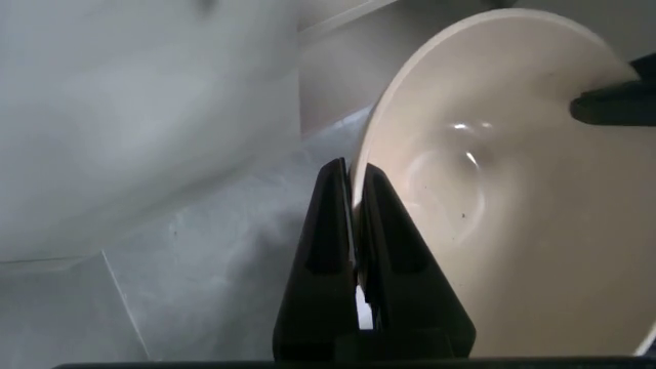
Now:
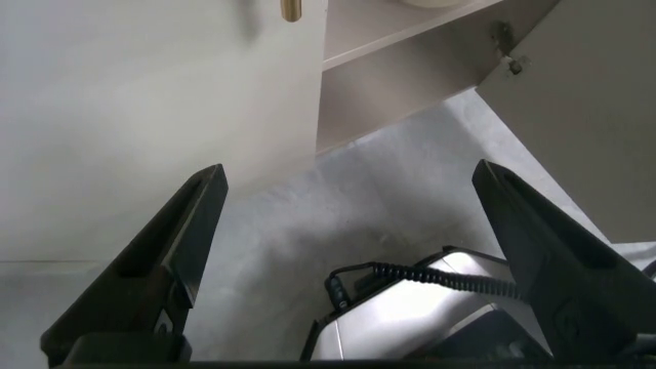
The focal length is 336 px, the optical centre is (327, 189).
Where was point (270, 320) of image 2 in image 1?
[264, 306]
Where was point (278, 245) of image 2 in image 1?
[268, 230]
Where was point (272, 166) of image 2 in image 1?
[254, 149]
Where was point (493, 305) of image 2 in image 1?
hidden
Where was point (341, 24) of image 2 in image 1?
out of view
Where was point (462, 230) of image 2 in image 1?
hidden
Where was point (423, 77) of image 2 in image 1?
[411, 48]
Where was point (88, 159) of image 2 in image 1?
[40, 152]
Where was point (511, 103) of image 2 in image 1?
hidden
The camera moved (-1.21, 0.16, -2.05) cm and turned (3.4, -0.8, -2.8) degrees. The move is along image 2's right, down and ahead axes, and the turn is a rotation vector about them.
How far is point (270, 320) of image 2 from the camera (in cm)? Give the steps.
In image 1: (264, 306)
Lens distortion: small
With the camera's turn undone = (264, 306) rotated by (-3.4, 0.8, 2.8) degrees = (261, 325)
Shift in x = 261 - 270 = -9 px, too small to triangulate
Depth by eye ≈ 67.0 cm
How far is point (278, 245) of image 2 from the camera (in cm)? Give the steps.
In image 1: (268, 230)
Lens distortion: small
With the camera's turn undone = (268, 230) rotated by (-3.4, 0.8, 2.8) degrees = (270, 247)
Shift in x = 270 - 278 = -8 px, too small to triangulate
Depth by eye ≈ 69.8 cm
